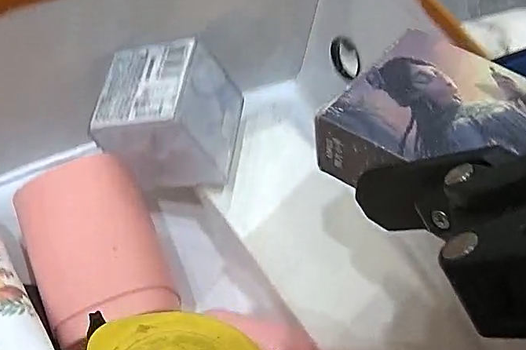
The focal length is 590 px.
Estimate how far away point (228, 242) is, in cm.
25.7
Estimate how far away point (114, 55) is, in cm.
22.7
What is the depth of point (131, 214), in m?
0.21
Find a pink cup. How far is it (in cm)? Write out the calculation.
Position in the image: (90, 240)
Edges: (31, 268), (153, 224)
Size in the image = √((153 - 31)² + (268 - 224)²) = 130 px
Physical size ≈ 4.8 cm
Distance = focal length × physical size / size in the image = 590 × 4.8 / 130 = 21.8 cm
